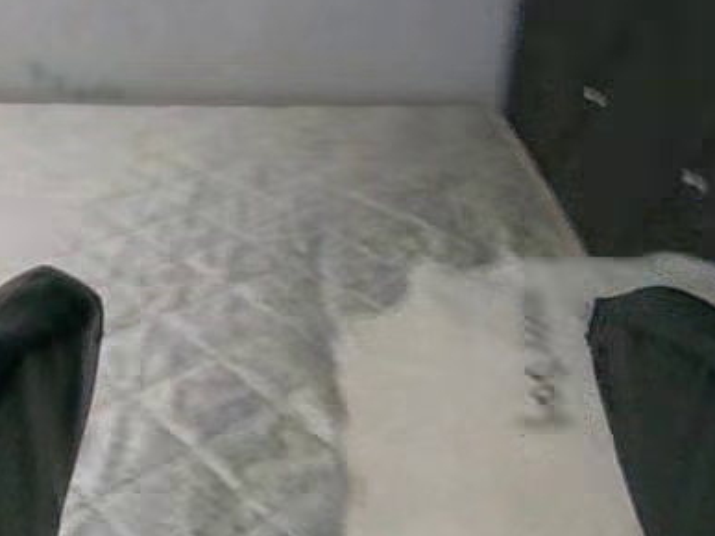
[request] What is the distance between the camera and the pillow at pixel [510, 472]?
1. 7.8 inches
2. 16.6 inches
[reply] 2
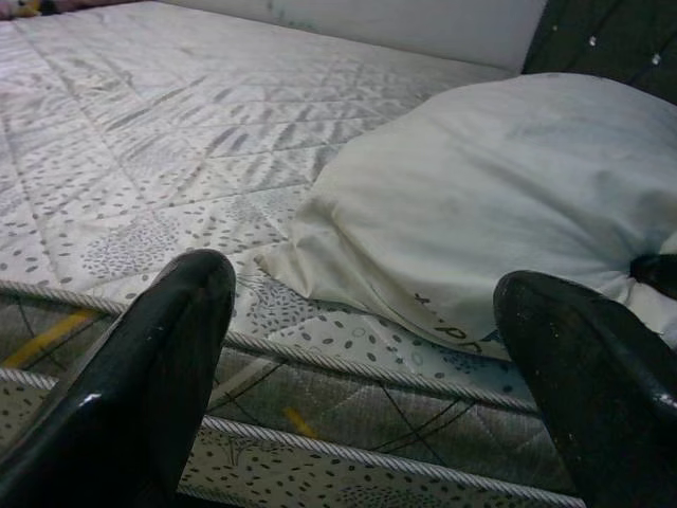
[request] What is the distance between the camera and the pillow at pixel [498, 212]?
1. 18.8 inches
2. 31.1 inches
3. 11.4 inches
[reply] 3
